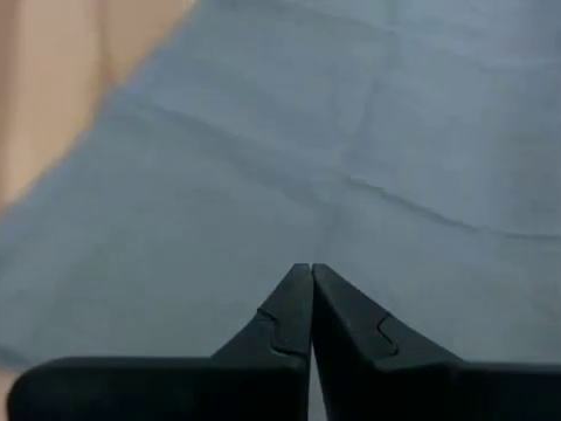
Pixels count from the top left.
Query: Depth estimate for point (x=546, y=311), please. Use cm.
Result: 14 centimeters
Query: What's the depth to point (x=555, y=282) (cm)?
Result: 15 centimeters
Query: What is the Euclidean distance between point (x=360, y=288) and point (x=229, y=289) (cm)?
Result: 5 centimeters
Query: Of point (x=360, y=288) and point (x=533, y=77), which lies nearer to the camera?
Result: point (x=360, y=288)
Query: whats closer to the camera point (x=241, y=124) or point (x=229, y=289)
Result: point (x=229, y=289)
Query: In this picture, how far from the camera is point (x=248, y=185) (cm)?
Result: 17 centimeters
